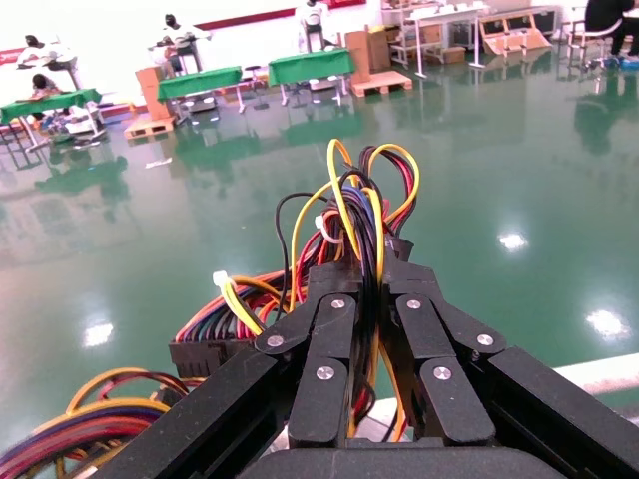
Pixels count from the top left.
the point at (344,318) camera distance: 11 cm
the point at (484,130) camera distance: 405 cm
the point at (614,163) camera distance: 300 cm
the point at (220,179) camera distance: 400 cm
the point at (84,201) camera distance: 397 cm
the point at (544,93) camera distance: 487 cm
